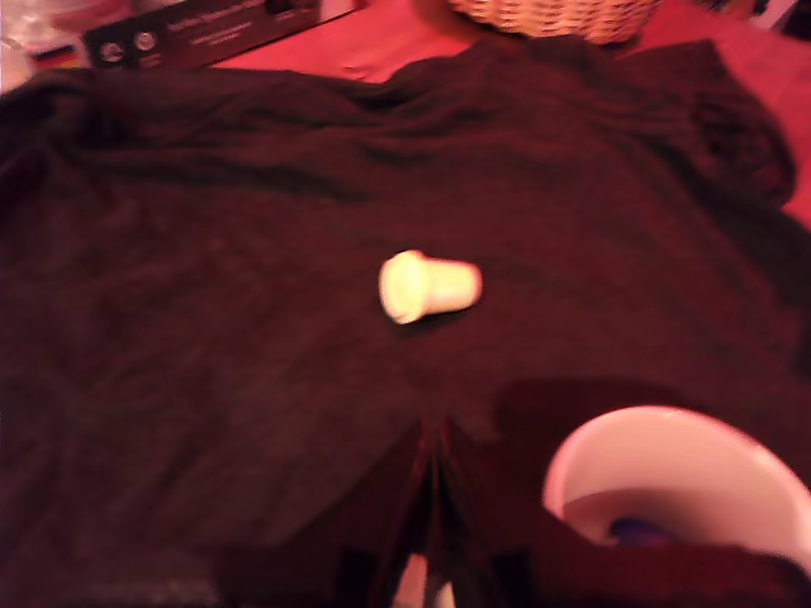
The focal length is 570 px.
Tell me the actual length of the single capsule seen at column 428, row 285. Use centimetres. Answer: It's 5.5 cm long.
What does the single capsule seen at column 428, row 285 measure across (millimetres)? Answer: Just about 32 mm.
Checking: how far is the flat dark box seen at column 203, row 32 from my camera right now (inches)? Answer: About 17.1 in.
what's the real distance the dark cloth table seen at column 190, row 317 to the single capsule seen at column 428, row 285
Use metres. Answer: I'd say 0.122 m.
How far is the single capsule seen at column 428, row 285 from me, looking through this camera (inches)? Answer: That's 11.2 in.
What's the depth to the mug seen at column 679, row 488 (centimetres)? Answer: Estimated at 20.2 cm.
